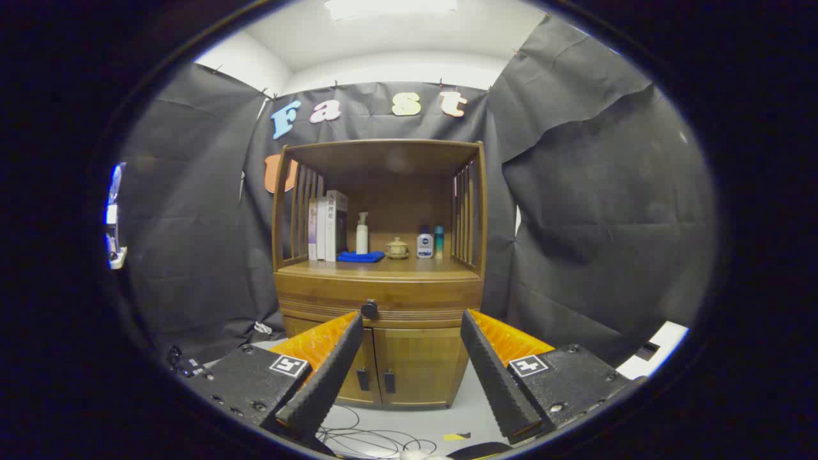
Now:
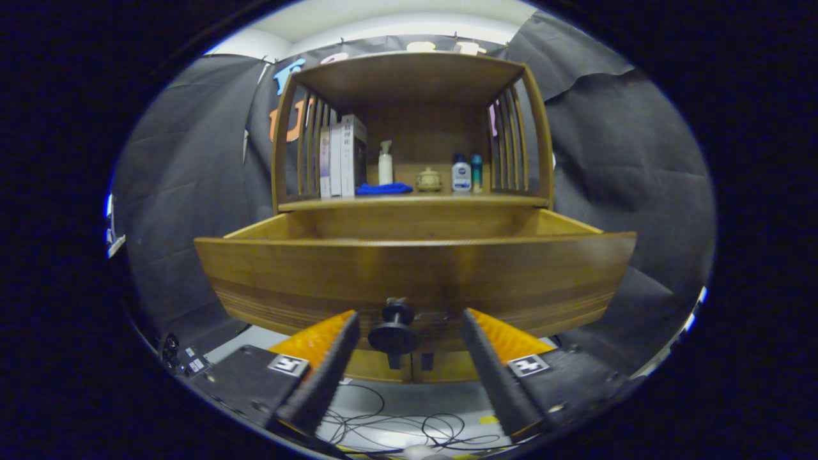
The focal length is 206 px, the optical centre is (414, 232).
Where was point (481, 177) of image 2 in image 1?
[443, 244]
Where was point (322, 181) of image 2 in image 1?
[310, 247]
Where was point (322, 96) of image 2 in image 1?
[310, 166]
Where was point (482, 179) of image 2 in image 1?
[444, 246]
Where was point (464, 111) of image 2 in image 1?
[432, 182]
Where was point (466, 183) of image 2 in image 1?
[429, 251]
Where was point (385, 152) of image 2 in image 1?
[362, 222]
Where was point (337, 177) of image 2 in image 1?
[321, 245]
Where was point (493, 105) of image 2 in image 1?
[456, 177]
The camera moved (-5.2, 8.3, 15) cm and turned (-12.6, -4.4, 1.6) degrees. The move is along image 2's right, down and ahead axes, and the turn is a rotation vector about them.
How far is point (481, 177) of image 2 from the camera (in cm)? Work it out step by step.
In image 1: (443, 244)
Lens distortion: too large to triangulate
Depth by eye ≈ 63.6 cm
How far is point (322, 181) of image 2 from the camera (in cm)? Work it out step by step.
In image 1: (310, 247)
Lens distortion: too large to triangulate
Depth by eye ≈ 52.2 cm
